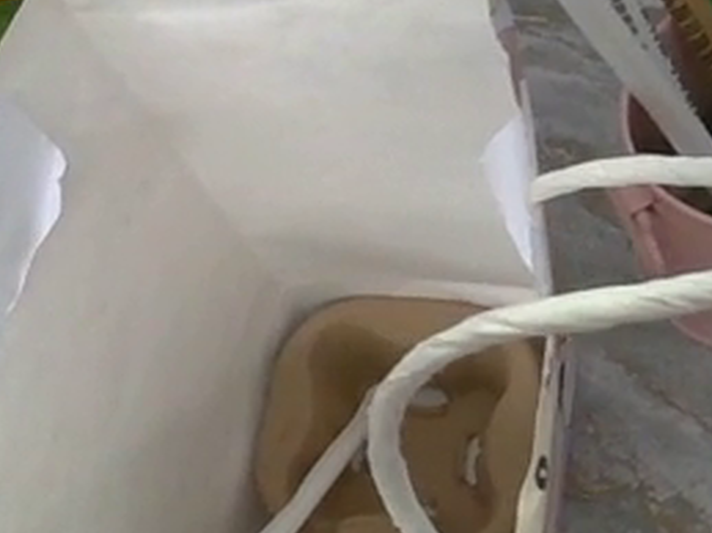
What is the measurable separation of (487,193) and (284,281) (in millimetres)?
125

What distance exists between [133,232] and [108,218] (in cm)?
1.7

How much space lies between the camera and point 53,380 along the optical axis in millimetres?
299

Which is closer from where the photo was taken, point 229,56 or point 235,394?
point 229,56

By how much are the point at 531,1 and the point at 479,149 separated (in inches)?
9.98

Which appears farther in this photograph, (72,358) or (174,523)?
(174,523)

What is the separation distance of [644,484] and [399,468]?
0.326m

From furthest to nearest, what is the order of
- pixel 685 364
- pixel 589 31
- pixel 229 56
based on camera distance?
pixel 685 364 > pixel 589 31 > pixel 229 56

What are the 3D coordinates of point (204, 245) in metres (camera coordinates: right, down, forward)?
(-0.053, -0.007, 0.373)

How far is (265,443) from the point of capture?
0.435 m

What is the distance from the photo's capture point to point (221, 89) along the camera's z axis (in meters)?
0.298

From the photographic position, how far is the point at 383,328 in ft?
1.455

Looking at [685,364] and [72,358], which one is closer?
[72,358]

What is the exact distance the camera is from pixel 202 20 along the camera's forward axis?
26.7 cm

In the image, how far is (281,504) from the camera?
425mm

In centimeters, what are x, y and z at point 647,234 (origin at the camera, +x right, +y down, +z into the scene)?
(9.8, -1.1, 38.6)

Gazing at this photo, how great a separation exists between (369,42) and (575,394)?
235 millimetres

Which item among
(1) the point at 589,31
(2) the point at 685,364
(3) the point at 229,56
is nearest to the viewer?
(3) the point at 229,56

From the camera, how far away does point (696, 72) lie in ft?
1.311

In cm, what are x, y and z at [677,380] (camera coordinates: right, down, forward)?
(12.5, 4.5, 44.9)

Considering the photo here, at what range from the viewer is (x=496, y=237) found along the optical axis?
1.220 feet

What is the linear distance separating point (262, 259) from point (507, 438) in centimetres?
11.3

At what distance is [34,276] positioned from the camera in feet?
0.928
